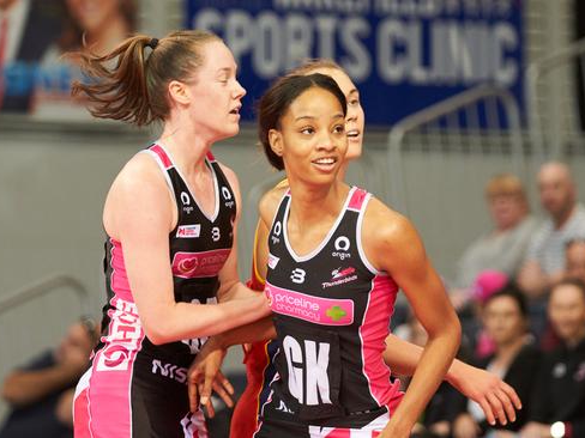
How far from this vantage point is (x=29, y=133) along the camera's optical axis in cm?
2201

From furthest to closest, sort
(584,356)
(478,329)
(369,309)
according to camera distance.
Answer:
(478,329)
(584,356)
(369,309)

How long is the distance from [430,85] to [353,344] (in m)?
14.9

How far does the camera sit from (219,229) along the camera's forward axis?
370 inches

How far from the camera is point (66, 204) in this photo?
22.0 meters

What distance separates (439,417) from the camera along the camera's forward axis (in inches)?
675

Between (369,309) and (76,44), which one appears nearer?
(369,309)

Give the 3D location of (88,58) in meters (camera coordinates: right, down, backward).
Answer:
(-0.68, -0.54, -9.80)

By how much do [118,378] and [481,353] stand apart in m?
8.85

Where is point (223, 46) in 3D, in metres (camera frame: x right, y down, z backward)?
(-0.22, -0.56, -9.52)

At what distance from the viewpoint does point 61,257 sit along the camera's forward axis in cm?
2186

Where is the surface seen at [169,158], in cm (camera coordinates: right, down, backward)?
(-39, -19, -928)

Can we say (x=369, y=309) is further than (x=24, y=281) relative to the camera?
No

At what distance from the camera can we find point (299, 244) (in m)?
8.88

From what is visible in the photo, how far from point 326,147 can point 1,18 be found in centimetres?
1339

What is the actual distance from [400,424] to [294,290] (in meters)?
0.60

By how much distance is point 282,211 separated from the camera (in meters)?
9.20

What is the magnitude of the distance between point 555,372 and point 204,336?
279 inches

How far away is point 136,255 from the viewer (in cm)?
896

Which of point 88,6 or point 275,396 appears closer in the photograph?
point 275,396

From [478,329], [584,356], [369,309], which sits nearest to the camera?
[369,309]

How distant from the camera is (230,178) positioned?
9.83 meters

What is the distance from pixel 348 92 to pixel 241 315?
1352 mm
